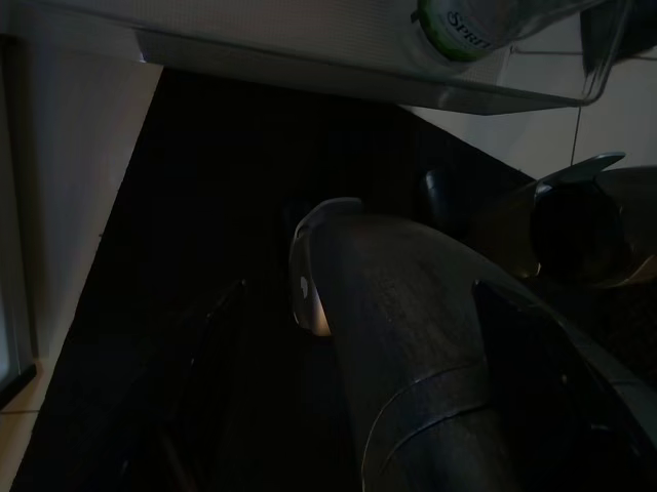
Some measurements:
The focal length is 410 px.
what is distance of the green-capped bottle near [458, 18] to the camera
Around 20.0 centimetres.
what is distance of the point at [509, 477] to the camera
Around 8.4 centimetres.
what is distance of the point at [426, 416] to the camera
Around 10.1 centimetres.
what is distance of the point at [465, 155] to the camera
Around 65.5 centimetres.
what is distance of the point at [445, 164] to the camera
Around 65.2 centimetres.
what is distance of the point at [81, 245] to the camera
Around 55.1 centimetres.
